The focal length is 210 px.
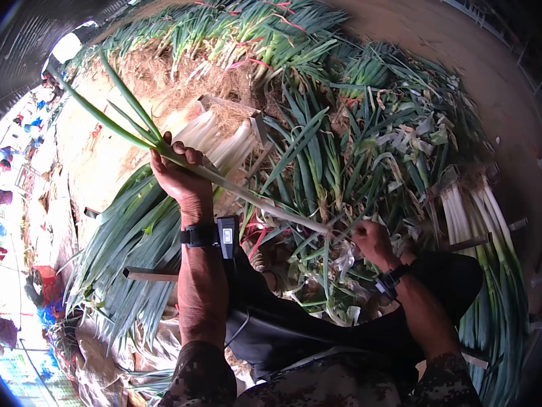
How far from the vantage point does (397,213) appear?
751 millimetres

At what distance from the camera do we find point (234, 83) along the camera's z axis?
102.9cm

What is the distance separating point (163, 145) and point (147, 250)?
357 mm

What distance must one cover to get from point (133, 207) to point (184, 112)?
0.92 metres

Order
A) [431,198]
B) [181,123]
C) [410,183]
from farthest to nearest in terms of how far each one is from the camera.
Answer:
[181,123] → [410,183] → [431,198]

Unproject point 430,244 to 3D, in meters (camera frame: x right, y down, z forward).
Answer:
(0.586, 0.152, 0.585)

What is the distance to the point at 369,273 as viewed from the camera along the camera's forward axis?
0.73 m

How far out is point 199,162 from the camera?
13.84 inches

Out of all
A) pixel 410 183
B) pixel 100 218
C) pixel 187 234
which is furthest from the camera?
pixel 410 183

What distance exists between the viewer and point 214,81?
110.9cm

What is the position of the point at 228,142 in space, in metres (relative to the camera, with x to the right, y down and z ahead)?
(-0.149, -0.215, 0.699)

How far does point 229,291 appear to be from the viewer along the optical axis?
0.34 m

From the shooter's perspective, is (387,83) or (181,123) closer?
(387,83)

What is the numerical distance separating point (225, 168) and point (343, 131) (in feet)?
1.92

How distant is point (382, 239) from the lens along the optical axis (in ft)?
1.32

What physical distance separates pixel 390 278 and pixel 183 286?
1.275ft

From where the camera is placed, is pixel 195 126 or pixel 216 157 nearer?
pixel 216 157

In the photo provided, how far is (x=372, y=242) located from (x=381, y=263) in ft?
0.17

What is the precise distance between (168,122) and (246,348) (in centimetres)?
138.9

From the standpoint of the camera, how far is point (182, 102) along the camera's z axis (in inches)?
49.55

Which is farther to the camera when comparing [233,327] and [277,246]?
[277,246]

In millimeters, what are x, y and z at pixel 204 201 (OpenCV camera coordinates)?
(-111, -3, 332)

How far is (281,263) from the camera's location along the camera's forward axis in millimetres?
825
